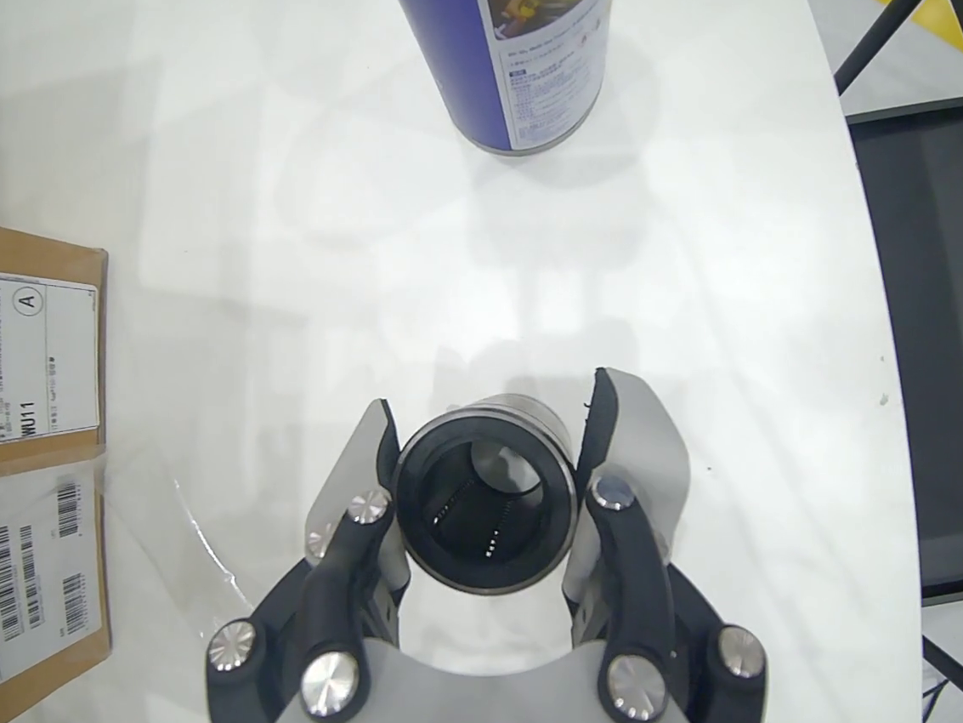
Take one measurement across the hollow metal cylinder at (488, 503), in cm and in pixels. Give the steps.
Physical size: about 4.9 cm
Endpoints: (461, 408), (514, 591)
Size in the image = sqrt((514 - 461)^2 + (591 - 408)^2) = 191 px
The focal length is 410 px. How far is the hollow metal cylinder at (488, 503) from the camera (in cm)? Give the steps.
Depth = focal length * physical size / size in the image = 410 * 4.9 / 191 = 10.5 cm
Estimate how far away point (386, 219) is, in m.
0.17
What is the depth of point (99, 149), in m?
0.19
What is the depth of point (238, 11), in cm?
17.6
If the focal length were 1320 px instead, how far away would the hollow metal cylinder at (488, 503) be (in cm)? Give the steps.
Depth = focal length * physical size / size in the image = 1320 * 4.9 / 191 = 33.9 cm
